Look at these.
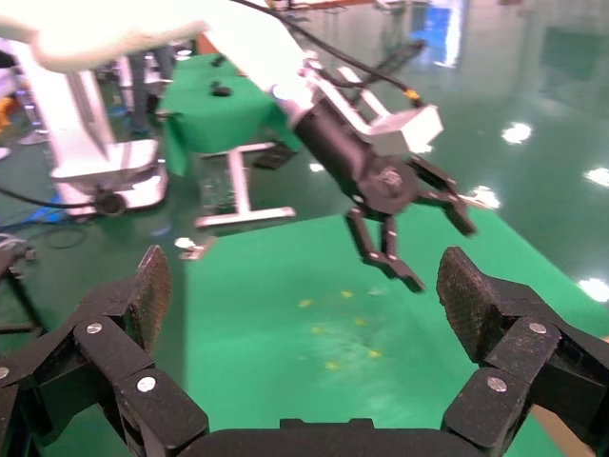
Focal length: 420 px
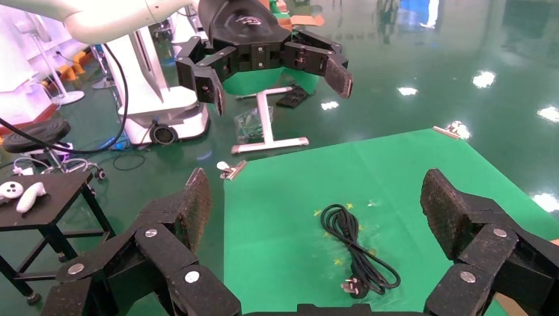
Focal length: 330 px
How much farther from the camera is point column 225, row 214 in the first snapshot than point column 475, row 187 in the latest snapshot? 1.60 m
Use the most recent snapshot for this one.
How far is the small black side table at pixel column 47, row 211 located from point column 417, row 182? About 1.18 m
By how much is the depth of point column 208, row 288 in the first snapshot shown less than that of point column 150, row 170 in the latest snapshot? 1.50 m
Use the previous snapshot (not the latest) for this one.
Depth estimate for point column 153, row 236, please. About 2.17 m
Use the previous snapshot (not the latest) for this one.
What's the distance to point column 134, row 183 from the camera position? About 2.28 m
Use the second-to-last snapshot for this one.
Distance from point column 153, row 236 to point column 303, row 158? About 1.18 m
